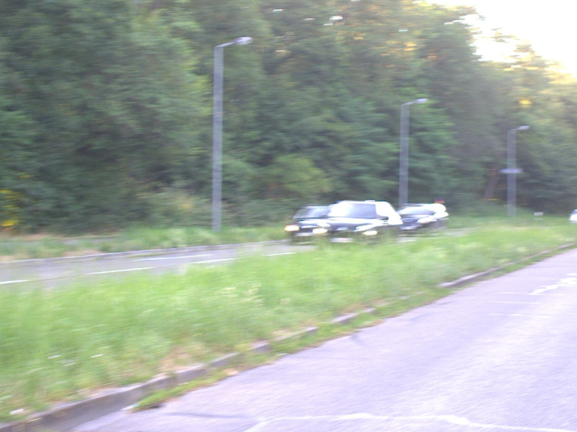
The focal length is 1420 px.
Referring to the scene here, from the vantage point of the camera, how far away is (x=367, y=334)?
56.3 feet

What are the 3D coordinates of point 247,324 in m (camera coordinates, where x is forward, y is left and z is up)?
(14.42, 0.42, -1.10)

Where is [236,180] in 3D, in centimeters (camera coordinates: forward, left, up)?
(6599, 243, 166)

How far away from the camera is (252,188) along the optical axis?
6655cm

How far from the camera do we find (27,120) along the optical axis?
134ft

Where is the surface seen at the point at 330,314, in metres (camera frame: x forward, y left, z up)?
(17.46, -0.52, -1.21)

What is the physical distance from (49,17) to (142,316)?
109 feet

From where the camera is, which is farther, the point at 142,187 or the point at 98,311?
the point at 142,187

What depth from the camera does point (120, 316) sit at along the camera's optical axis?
40.5ft

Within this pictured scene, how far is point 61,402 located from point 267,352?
14.7 feet

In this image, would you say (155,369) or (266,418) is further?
(155,369)

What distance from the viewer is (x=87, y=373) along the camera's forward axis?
10616 mm

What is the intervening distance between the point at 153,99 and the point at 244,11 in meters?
18.5

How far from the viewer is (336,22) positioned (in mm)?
78750

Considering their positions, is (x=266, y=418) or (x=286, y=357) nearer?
(x=266, y=418)

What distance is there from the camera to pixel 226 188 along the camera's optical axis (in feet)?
216

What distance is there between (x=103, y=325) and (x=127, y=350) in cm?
31

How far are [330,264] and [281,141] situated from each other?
174ft

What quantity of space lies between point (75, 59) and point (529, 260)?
701 inches

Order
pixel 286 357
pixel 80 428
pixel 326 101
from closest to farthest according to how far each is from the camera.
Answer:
1. pixel 80 428
2. pixel 286 357
3. pixel 326 101

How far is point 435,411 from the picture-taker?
35.5ft

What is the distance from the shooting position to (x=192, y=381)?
12.1 m

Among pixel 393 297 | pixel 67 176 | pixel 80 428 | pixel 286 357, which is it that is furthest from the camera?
pixel 67 176
